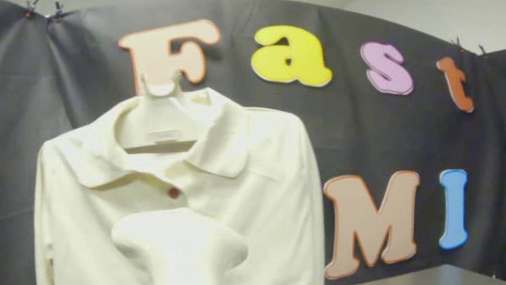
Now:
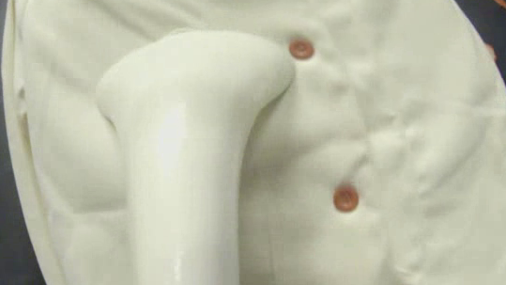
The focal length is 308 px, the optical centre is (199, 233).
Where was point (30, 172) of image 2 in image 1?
out of view
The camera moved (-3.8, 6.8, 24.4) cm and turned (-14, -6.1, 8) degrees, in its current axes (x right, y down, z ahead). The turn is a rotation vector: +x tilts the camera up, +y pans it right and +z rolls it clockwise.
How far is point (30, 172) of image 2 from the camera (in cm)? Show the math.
Same point in image 1: out of view, so can't triangulate
Depth by eye ≈ 21.5 cm
